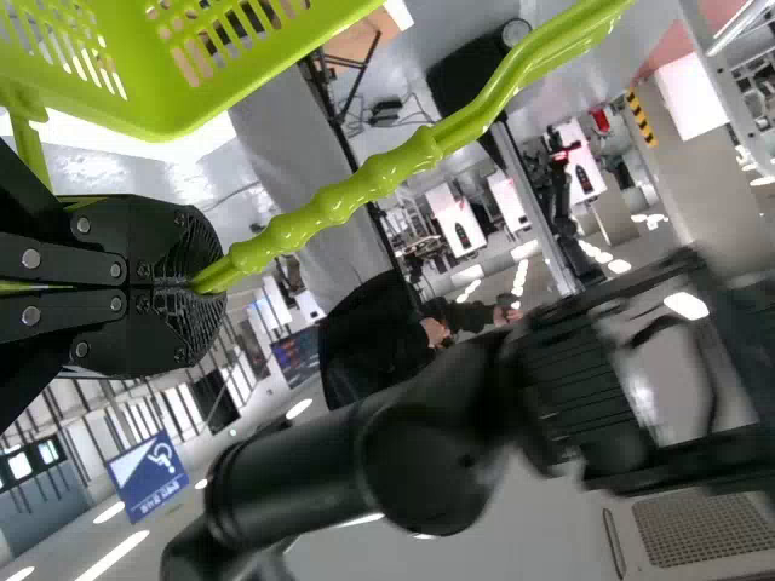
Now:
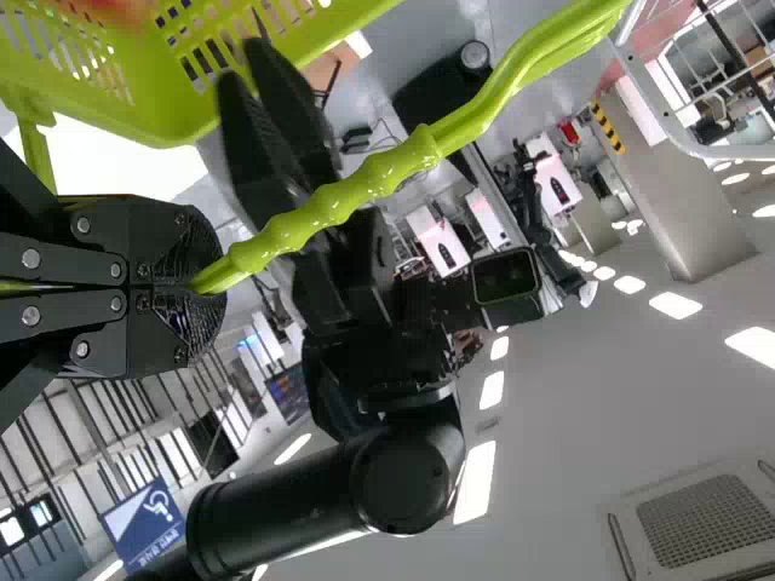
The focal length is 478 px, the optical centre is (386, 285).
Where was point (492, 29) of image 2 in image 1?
[537, 7]
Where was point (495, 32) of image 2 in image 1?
[540, 10]
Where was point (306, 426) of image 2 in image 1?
[308, 391]
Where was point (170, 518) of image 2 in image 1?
[172, 470]
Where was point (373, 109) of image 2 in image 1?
[406, 82]
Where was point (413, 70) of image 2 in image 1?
[451, 45]
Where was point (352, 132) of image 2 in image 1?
[383, 105]
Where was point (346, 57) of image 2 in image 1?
[386, 28]
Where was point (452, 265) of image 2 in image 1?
[467, 246]
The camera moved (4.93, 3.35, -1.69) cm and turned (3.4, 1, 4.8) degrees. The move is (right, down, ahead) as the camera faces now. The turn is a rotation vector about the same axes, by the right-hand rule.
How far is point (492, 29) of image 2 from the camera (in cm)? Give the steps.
In image 1: (537, 7)
Lens distortion: small
With the camera's turn undone = (537, 7) rotated by (-3.4, -1, -4.8) degrees = (501, 34)
Parallax in x = 501 - 492 = 9 px, too small to triangulate
Estimated depth ≈ 249.4 cm
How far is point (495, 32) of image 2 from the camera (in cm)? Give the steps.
In image 1: (540, 10)
Lens distortion: small
With the camera's turn undone = (540, 10) rotated by (-3.4, -1, -4.8) degrees = (505, 37)
Parallax in x = 505 - 495 = 10 px
Pixels from centre = 505 - 386 = 119 px
Depth = (focal length · move right - pixels from centre · move ahead) / parallax = (478 · 4.93 - 119 · (-1.69)) / 10 = (2356.54 - (-201.11)) / 10 = 2557.65 / 10 = 255.8 cm
